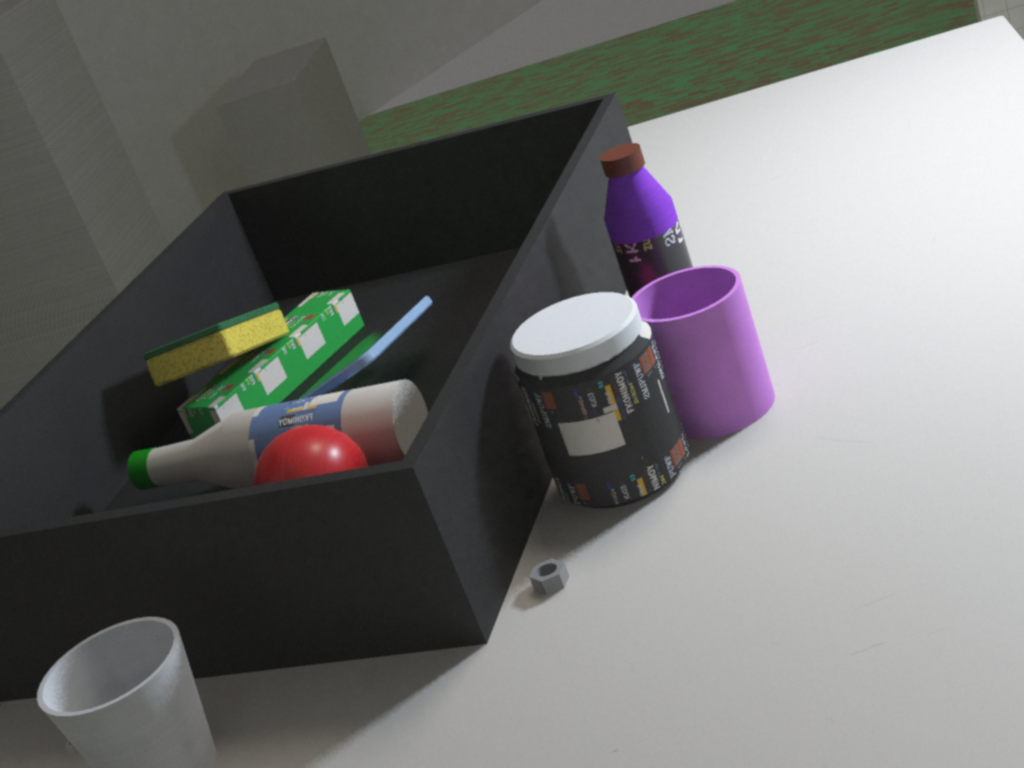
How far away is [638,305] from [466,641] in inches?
10.30

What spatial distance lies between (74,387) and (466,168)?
1.328 ft

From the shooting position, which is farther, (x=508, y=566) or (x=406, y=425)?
(x=406, y=425)

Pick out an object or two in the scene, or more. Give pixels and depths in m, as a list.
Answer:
- sponge (215, 344): 1.179 m
- mug (708, 349): 0.947 m

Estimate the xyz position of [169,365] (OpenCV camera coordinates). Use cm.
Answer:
(-26.9, -1.5, 119.3)

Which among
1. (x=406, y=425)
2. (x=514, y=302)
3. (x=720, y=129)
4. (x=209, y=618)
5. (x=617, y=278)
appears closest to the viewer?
(x=209, y=618)

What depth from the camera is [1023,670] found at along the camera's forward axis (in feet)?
2.276

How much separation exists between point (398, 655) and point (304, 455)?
163 mm

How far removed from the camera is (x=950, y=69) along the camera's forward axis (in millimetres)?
1442

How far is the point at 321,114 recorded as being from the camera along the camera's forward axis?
4341 millimetres

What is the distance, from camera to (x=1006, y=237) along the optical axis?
1089 mm

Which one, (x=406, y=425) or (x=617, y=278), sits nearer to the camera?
(x=406, y=425)

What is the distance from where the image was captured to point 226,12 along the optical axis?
5120 mm

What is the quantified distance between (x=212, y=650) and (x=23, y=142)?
1915 millimetres

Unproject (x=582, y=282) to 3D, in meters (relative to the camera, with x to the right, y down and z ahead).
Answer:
(0.052, -0.076, 1.128)

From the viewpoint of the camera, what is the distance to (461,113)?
17.128ft

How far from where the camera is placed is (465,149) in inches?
53.45

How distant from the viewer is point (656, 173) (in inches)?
57.40
